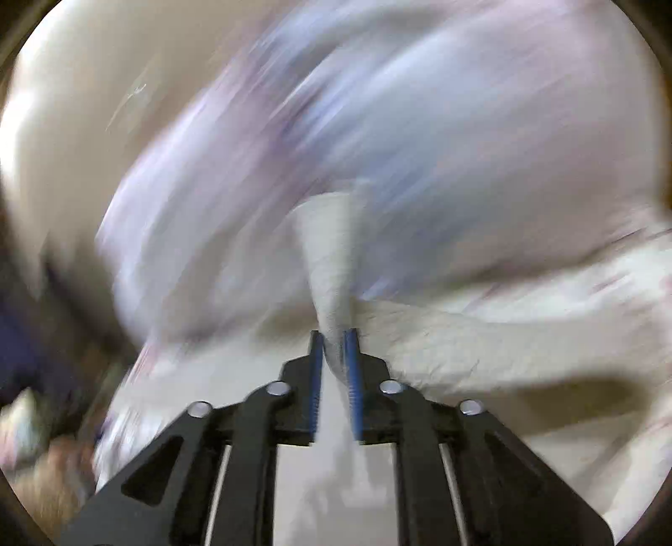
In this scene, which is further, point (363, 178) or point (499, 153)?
point (363, 178)

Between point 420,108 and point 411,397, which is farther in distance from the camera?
point 420,108

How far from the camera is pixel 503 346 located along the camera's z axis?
0.588 ft

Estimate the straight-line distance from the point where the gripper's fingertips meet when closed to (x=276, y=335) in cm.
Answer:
21.1

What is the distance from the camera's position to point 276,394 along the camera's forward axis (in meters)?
0.076

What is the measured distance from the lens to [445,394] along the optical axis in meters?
0.180

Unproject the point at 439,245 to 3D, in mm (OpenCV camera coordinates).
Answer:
(101, -28, 235)

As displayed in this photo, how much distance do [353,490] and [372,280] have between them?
21.6cm

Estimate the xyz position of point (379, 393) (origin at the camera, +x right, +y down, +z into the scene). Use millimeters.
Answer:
(15, 40, 79)

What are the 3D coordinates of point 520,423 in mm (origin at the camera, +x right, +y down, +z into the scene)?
(142, 114, 134)

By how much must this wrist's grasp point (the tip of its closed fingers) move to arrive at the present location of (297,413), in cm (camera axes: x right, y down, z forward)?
(-1.3, 0.7, -5.6)

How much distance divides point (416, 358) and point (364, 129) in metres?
0.206

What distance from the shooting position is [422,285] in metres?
0.274

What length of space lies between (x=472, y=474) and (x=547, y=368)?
0.562ft

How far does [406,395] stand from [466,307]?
0.190 metres

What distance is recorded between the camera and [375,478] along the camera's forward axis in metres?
0.167

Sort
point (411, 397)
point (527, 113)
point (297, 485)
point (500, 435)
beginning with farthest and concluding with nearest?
point (297, 485)
point (527, 113)
point (411, 397)
point (500, 435)

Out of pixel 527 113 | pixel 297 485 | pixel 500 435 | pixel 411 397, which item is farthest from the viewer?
pixel 297 485

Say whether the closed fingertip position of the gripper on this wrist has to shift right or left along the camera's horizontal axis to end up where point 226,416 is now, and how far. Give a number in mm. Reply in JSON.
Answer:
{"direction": "left", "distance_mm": 37}

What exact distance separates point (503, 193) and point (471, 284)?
0.105 metres

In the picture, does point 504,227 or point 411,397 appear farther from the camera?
point 504,227

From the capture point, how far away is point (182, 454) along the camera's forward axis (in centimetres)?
4.8

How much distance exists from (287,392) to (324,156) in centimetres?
20.7

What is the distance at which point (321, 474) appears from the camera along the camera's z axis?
0.616 feet

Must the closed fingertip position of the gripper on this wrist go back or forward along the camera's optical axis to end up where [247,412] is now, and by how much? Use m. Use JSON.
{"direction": "back", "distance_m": 0.062}

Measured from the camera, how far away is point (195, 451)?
0.050m

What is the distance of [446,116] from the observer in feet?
0.541
